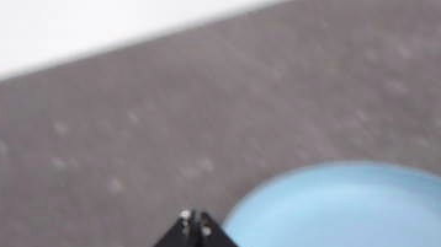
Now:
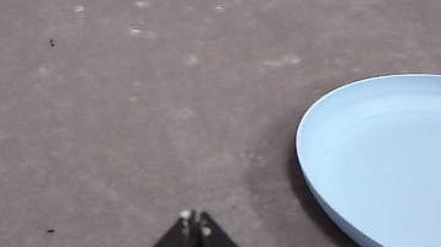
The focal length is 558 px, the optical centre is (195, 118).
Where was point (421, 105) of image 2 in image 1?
[320, 197]
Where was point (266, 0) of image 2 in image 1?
[175, 100]
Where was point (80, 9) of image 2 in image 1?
[3, 147]
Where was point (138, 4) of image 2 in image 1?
[57, 129]
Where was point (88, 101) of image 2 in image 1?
out of view
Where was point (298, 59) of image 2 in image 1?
[212, 164]
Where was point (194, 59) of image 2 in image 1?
[118, 184]
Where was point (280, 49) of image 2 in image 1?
[194, 155]
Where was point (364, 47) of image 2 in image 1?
[267, 136]
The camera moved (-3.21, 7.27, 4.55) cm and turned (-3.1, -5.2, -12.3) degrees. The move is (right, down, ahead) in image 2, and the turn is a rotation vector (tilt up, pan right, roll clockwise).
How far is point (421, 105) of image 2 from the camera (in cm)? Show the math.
In image 1: (320, 197)
Lens distortion: small
With the camera's turn undone = (320, 197) rotated by (3.1, 5.2, 12.3) degrees = (356, 199)
Shift in y = 199 − 105 = 94 px
Pixels from centre = 199 − 118 = 81 px
Depth = (focal length × move down − pixels from centre × move ahead) ÷ shift = (558 × 7.27 − 81 × 4.55) ÷ 94 = (4056.66 − 368.55) ÷ 94 = 3688.11 ÷ 94 = 39.2 cm
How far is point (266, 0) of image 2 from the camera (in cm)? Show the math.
In image 1: (175, 100)
Lens distortion: small
With the camera's turn undone = (175, 100) rotated by (3.1, 5.2, 12.3) degrees = (233, 71)
Shift in y = 71 − 0 = 71 px
Pixels from centre = 71 − 118 = -47 px
Depth = (focal length × move down − pixels from centre × move ahead) ÷ shift = (558 × 7.27 − (-47) × 4.55) ÷ 71 = (4056.66 − (-213.85)) ÷ 71 = 4270.51 ÷ 71 = 60.1 cm
